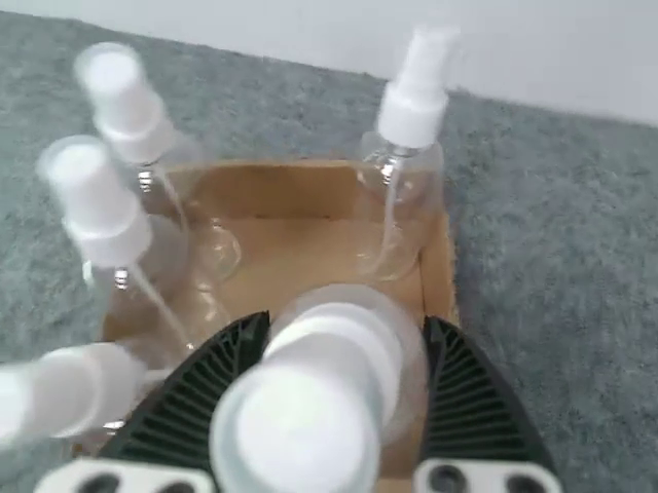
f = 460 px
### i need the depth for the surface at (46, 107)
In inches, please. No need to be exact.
14

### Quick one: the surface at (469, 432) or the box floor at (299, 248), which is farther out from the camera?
box floor at (299, 248)

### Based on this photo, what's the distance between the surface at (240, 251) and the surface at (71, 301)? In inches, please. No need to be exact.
4

